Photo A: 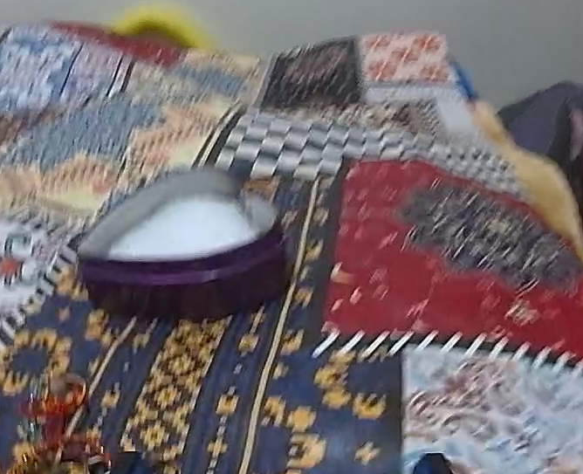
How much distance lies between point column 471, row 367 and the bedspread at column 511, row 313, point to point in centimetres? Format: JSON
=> {"value_cm": 4.8}
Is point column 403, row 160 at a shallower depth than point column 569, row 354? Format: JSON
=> {"value": false}
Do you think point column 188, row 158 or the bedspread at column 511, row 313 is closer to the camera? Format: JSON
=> {"value": "bedspread at column 511, row 313"}
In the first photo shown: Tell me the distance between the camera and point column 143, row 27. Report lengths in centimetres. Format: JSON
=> {"value_cm": 140.3}
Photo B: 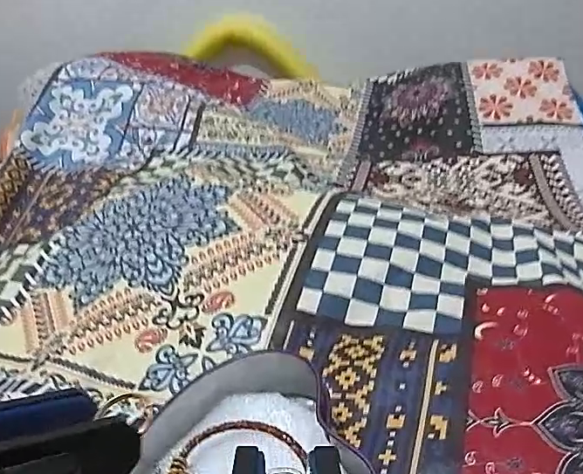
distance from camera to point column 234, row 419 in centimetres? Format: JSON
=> {"value_cm": 20.4}
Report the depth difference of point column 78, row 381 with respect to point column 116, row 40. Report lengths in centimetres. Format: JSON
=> {"value_cm": -114.8}
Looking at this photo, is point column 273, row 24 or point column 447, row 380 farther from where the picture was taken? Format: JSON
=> {"value": "point column 273, row 24"}
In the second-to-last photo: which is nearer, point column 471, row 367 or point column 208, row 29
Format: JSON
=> {"value": "point column 471, row 367"}
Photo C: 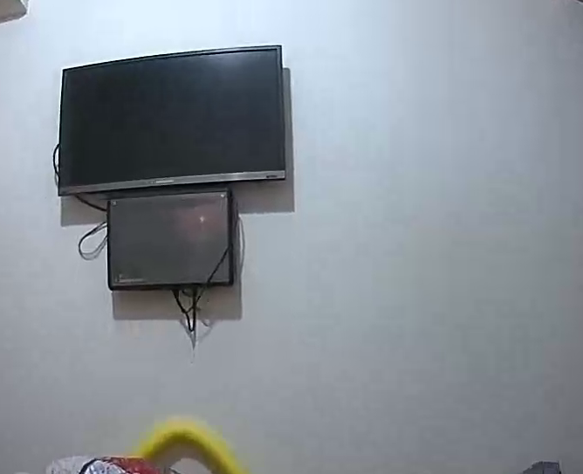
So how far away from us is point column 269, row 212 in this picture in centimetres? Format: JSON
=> {"value_cm": 169.0}
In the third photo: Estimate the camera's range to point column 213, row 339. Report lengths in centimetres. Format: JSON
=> {"value_cm": 165.4}
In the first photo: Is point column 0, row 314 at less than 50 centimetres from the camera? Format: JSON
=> {"value": true}
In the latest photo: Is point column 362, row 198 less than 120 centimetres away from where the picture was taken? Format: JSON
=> {"value": false}
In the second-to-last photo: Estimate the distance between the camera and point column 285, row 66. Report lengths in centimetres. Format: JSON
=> {"value_cm": 135.2}
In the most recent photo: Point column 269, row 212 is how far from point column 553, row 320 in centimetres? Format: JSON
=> {"value_cm": 101.0}
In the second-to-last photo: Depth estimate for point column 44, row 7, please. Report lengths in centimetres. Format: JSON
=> {"value_cm": 135.5}
